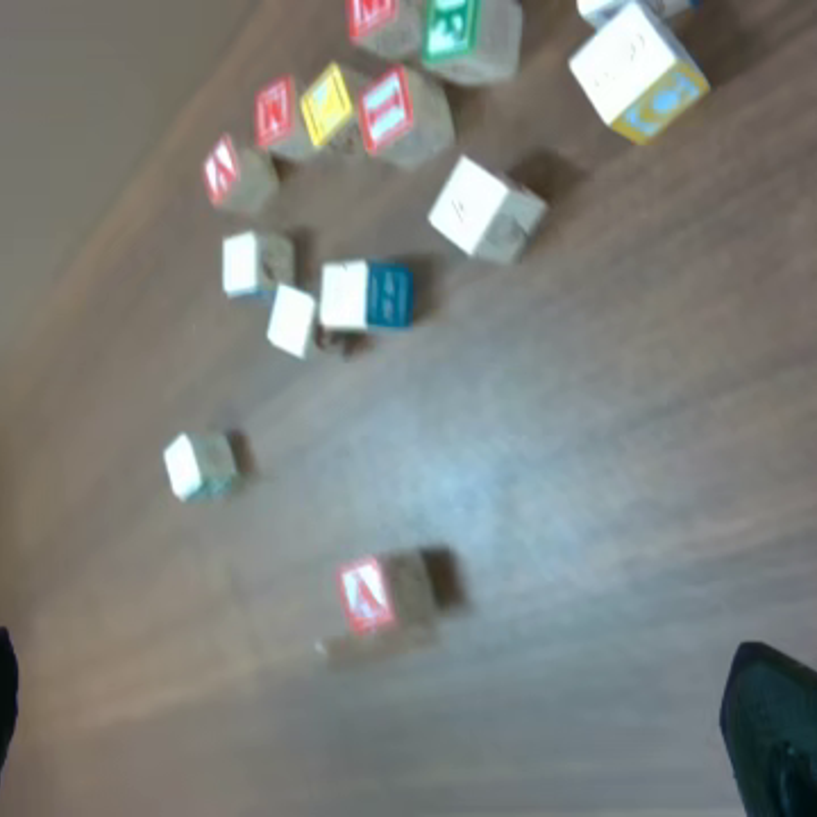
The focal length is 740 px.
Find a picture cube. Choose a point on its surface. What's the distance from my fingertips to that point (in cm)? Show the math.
Where the fingertips would meet: at (367, 677), depth ≈ 9.5 cm
Picture cube: at (484, 214), depth ≈ 29.5 cm
Forward = object depth − fingertip depth = 29.5 − 9.5 = 20.0 cm
Right of the fingertips ≈ 4.6 cm
Down from the fingertips ≈ -11.2 cm
Distance = √(forward² + right² + down²) = √(20.0² + 4.6² + (-11.2)²) = 23.4 cm
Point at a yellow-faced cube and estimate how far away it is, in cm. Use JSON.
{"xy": [636, 71], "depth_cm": 24.8}
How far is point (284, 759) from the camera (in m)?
0.43
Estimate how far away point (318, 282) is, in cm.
40.9
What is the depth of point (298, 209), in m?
0.42
